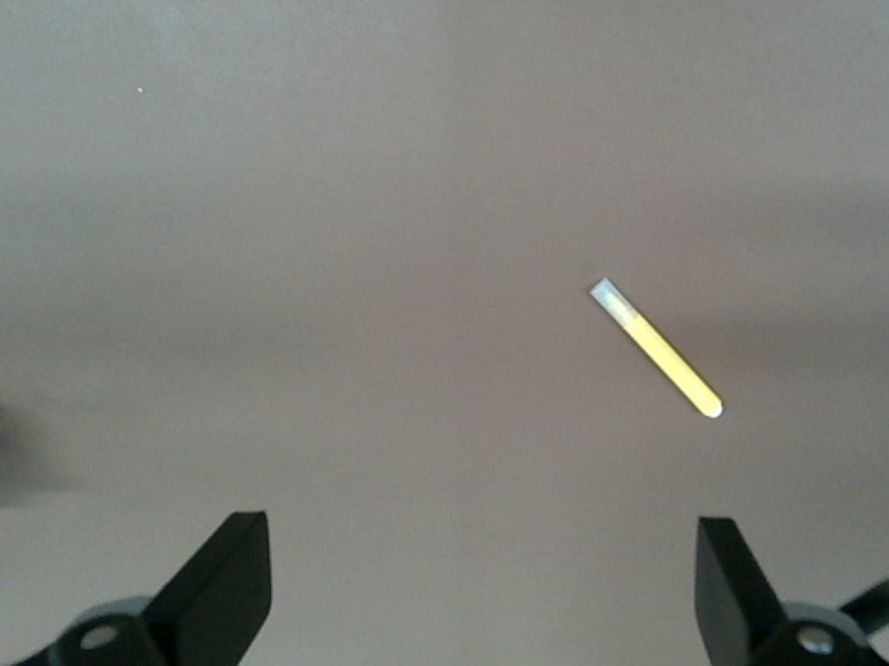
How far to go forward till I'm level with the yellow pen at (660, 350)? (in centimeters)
35.6
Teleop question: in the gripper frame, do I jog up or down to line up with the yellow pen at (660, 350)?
down
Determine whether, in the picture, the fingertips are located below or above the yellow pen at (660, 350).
below
